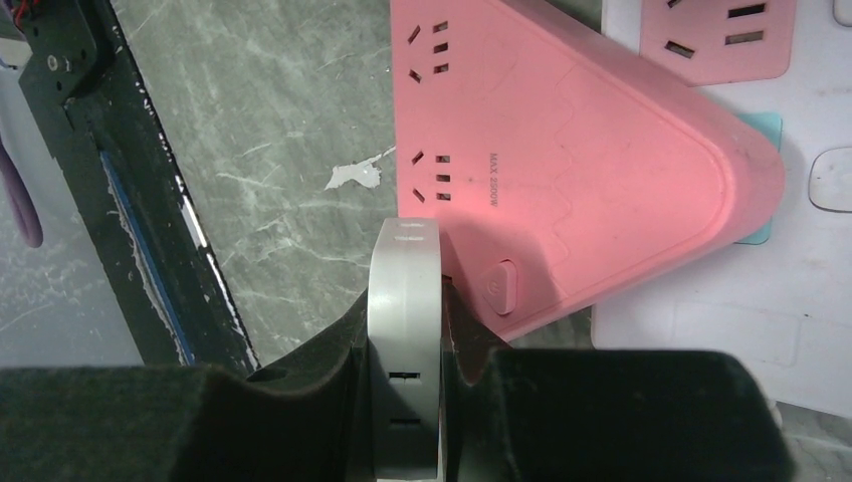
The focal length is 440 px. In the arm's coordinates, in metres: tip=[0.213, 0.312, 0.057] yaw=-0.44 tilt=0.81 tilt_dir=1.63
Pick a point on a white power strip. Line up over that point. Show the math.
White power strip: pixel (756, 303)
Spot straight below the gripper: (472, 262)
Error right in the picture ≈ 0.098 m
Error up in the picture ≈ 0.005 m (as if seen from straight overhead; perspective puts the point's pixel below the landing spot)
Picture right, in the arm's axes = (cos(yaw), sin(yaw)) = (cos(-0.44), sin(-0.44)) = (0.905, -0.426)
Picture up, in the arm's axes = (-sin(yaw), cos(yaw)) = (0.426, 0.905)
Move = error right · picture right + error up · picture up = 0.098 · (0.905, -0.426) + 0.005 · (0.426, 0.905) = (0.091, -0.037) m
New position = tip + move = (0.213, 0.312) + (0.091, -0.037) = (0.304, 0.275) m
Length of the move = √(0.091² + (-0.037)²) = 0.098 m
Lined up before the move (within 0.02 m)? 0.098 ≥ 0.02, so no
